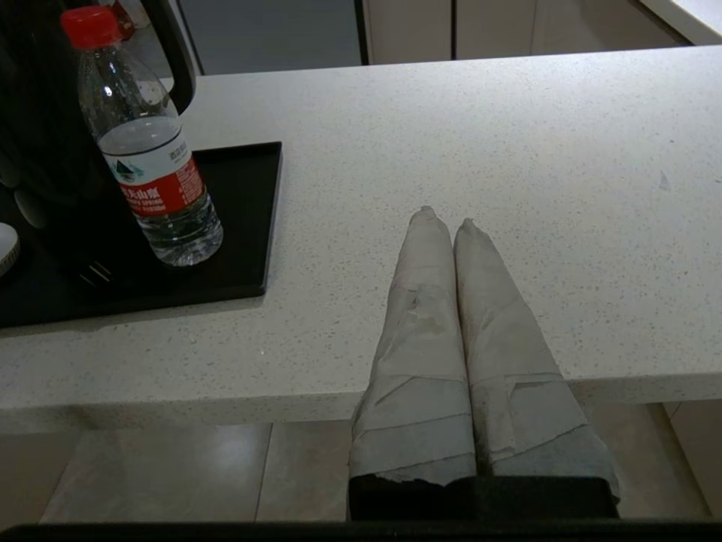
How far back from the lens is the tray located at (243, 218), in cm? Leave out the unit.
51.3

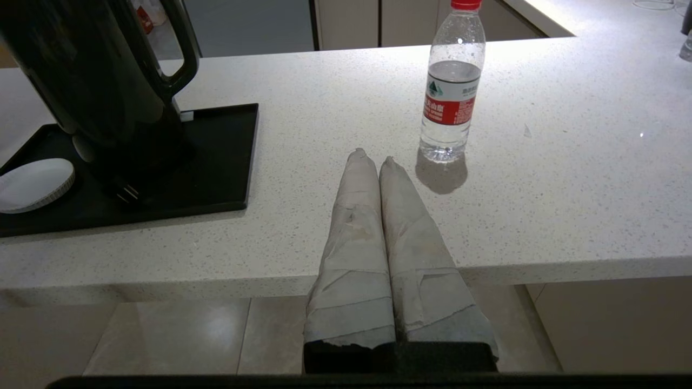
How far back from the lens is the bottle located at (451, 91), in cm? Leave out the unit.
41.1

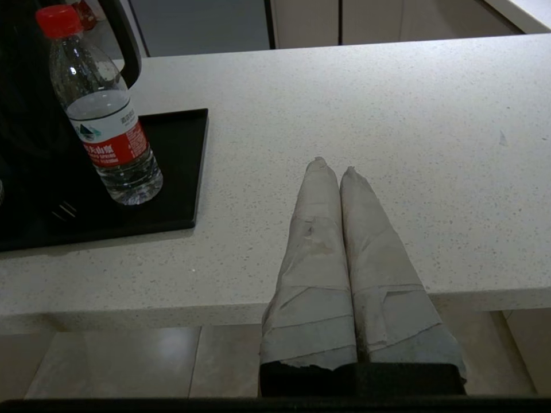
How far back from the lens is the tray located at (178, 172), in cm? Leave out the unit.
50.0

